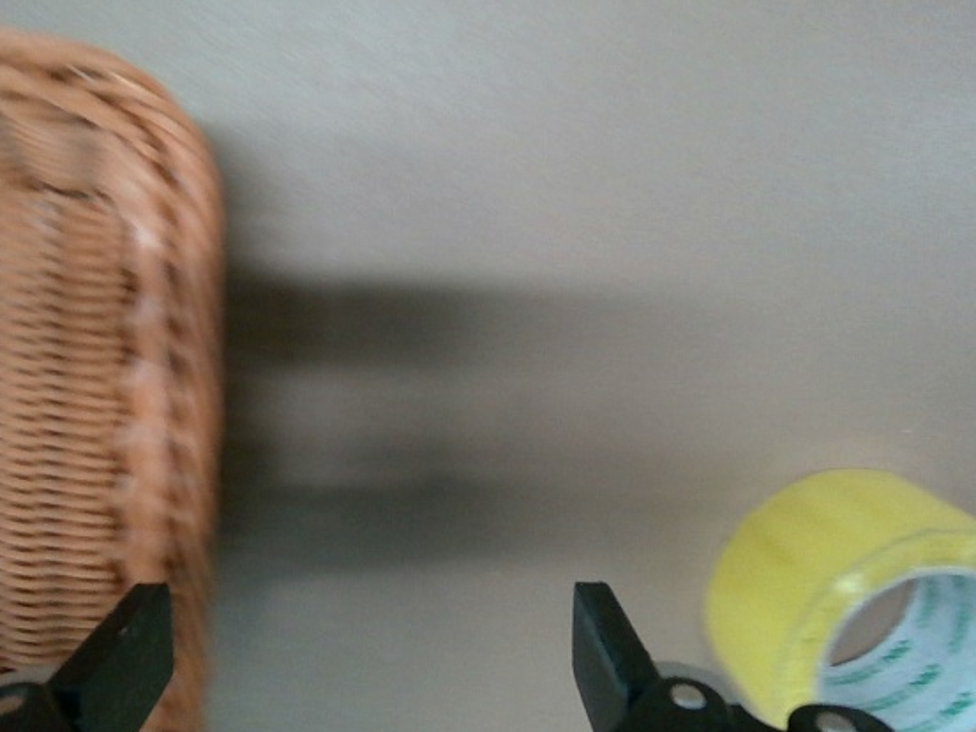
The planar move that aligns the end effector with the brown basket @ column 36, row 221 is 10.8 cm left and 9.4 cm up.
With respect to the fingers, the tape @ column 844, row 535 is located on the right.
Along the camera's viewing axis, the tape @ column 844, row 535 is 23.6 cm out.
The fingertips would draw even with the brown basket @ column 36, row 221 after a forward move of 5.5 cm.
